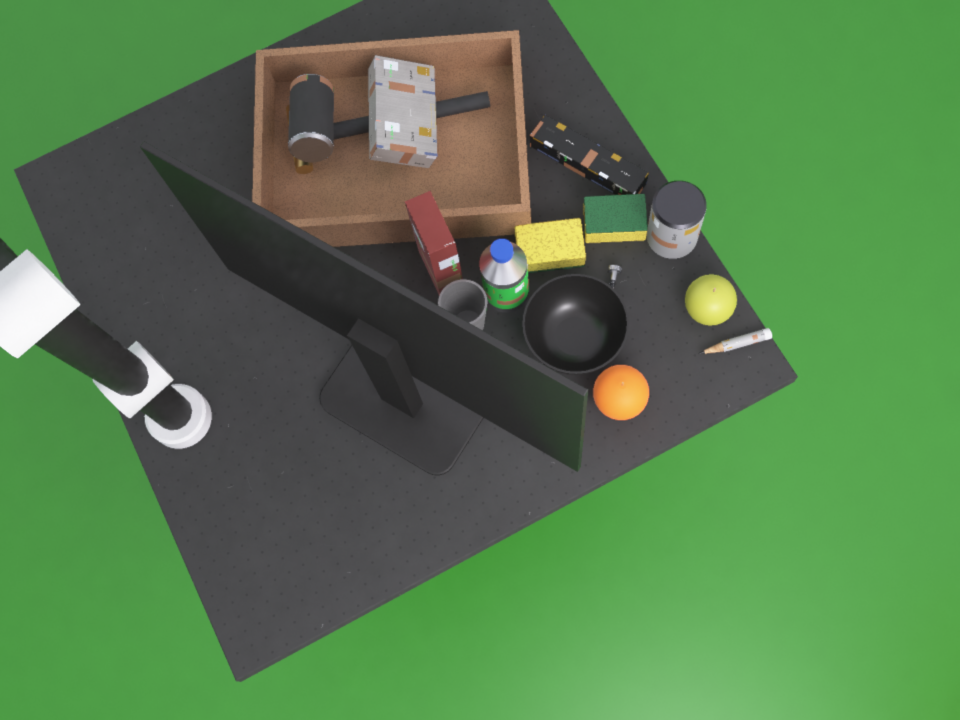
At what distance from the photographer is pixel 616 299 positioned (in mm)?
1542

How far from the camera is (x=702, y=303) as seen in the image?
152.1 centimetres

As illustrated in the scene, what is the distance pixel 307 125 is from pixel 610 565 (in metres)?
1.094

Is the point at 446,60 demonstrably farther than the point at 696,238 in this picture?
Yes

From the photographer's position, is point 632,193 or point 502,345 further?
point 632,193

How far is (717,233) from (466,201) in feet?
3.081

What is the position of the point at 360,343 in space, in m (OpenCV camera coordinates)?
(-0.141, -0.019, 1.300)

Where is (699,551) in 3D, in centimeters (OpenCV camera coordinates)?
(43.9, 38.3, 221.0)

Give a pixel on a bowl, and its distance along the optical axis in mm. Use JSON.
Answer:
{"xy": [575, 324], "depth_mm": 1583}

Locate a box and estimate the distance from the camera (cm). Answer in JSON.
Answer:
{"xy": [402, 112], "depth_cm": 164.6}

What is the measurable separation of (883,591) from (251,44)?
187.1cm

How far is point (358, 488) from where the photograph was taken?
153.2 centimetres

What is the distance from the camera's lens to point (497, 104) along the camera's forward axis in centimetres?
170.5

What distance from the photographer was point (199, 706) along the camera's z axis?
7.150 ft

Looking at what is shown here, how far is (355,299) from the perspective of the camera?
1242mm

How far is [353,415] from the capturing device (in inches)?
61.24

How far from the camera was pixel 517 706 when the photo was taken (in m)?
2.140

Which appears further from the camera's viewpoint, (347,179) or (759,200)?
(759,200)

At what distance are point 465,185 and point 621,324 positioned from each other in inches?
12.96
